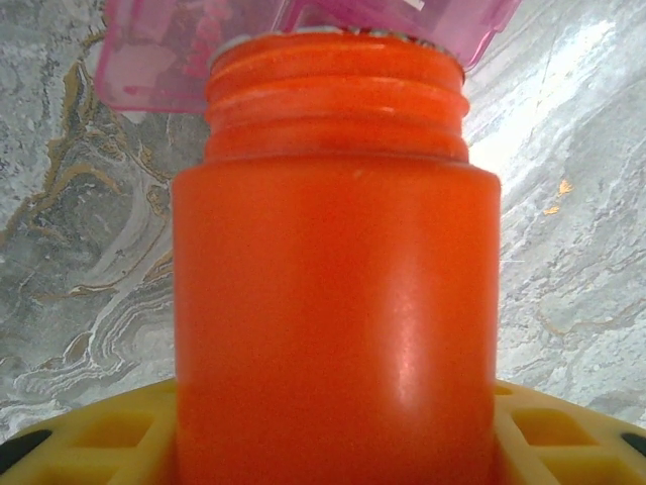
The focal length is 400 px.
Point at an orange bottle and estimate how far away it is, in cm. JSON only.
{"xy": [336, 303], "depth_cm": 5.3}
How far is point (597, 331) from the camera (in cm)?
14.7
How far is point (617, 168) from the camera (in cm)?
11.9
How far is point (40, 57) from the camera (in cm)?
9.7
